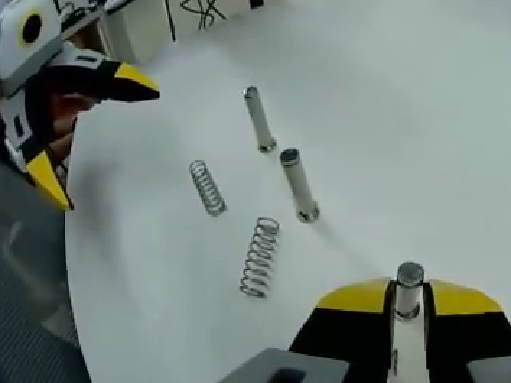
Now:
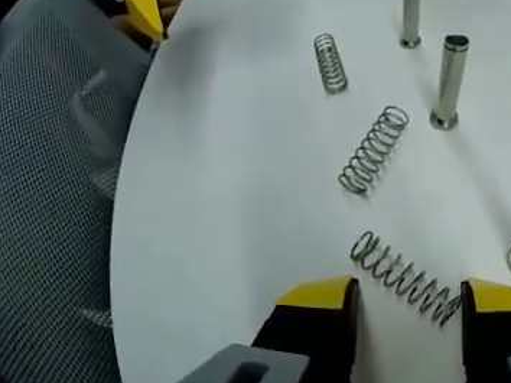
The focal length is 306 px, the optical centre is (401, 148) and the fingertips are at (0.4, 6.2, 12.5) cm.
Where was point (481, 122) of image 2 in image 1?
[341, 204]
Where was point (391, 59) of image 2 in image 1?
[256, 167]
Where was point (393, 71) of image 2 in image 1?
[259, 178]
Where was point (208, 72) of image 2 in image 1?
[114, 216]
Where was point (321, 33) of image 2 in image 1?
[193, 161]
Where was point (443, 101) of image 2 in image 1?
[301, 201]
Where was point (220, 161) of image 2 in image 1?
[148, 295]
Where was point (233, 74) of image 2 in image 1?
[135, 214]
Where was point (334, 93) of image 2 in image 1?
[216, 214]
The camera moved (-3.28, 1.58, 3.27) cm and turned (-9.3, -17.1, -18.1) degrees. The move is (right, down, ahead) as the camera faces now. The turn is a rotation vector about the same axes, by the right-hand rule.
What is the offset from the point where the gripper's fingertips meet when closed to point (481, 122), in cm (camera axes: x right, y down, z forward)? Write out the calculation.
In image 1: (341, 204)
Lens distortion: too large to triangulate
Estimated depth: about 18.1 cm
Right of the camera = (x - centre x) * depth / focal length = (481 - 401) * 18.1 / 306 = 4.7 cm
Down from the camera = (y - centre y) * depth / focal length = (122 - 148) * 18.1 / 306 = -1.5 cm
Offset = (right, down, depth) - fingertips = (4.7, -1.5, 18.1) - (0.4, 6.2, 12.5) = (4.3, -7.7, 5.6) cm
Between the fingers? no
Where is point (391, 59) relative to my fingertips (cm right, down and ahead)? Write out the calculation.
In image 1: (256, 167)
Lens distortion: significant, but it mostly cancels in the depth
With the camera's turn undone = (256, 167) rotated by (9.3, 17.1, 18.1) degrees = (363, 89)
Shift in y = 89 - 59 = 30 px
Pixels from centre = 89 - 148 = -59 px
Depth = (focal length * move down - pixels from centre * move ahead) / shift = (306 * 1.58 - (-59) * 3.27) / 30 = (483.48 - (-192.93)) / 30 = 676.41 / 30 = 22.5 cm
Right of the camera: about -0.7 cm
Down from the camera: about -6.7 cm
Offset = (right, down, depth) - fingertips = (-0.7, -6.7, 22.5) - (0.4, 6.2, 12.5) = (-1.1, -12.9, 10.0) cm
Between the fingers? no
